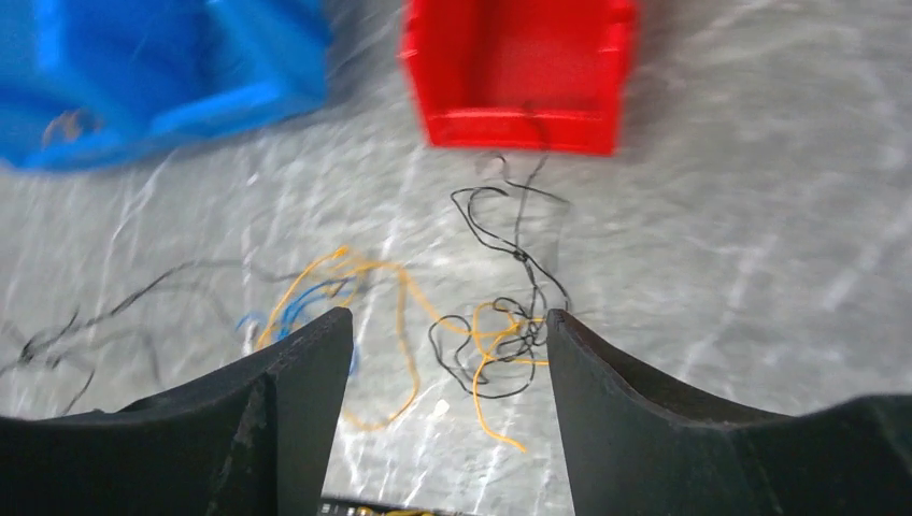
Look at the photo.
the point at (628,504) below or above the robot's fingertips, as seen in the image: Below.
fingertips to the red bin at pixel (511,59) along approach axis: 227 mm.
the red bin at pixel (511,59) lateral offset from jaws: 37 mm right.
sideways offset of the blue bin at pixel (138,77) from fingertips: 244 mm left.
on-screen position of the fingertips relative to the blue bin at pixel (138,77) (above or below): Below.
